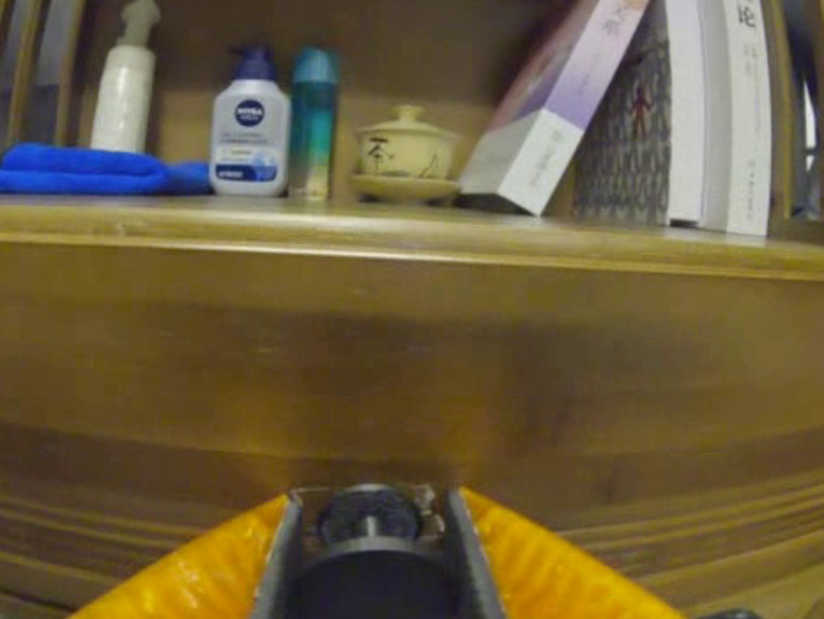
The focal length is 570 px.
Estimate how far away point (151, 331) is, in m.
0.130
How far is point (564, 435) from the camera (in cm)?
14.1
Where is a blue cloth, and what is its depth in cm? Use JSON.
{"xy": [41, 168], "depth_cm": 32.2}
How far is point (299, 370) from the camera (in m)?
0.134
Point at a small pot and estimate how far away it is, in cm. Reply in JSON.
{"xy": [409, 147], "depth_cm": 39.7}
